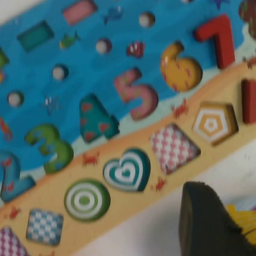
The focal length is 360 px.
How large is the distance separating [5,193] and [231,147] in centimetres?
18.0

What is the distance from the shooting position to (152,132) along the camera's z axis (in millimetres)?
289

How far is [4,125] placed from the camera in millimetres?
279

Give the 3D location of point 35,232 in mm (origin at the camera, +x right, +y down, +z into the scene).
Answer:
(-71, 80, 276)

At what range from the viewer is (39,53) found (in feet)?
0.94

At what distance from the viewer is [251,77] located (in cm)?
29.8

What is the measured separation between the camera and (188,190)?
0.11 m

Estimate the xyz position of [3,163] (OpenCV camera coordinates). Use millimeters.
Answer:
(-96, 27, 277)

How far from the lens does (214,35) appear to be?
0.968ft

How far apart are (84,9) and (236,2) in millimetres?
121

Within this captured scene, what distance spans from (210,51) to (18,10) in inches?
6.12

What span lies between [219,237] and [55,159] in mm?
216

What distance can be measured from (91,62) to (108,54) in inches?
0.57

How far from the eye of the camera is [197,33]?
29.0 centimetres

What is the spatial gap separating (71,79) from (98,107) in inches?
1.21

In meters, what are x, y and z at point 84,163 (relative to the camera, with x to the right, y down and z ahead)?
(-0.034, 0.028, 0.282)

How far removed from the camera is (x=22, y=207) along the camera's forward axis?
10.87 inches

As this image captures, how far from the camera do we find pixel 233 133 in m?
0.30
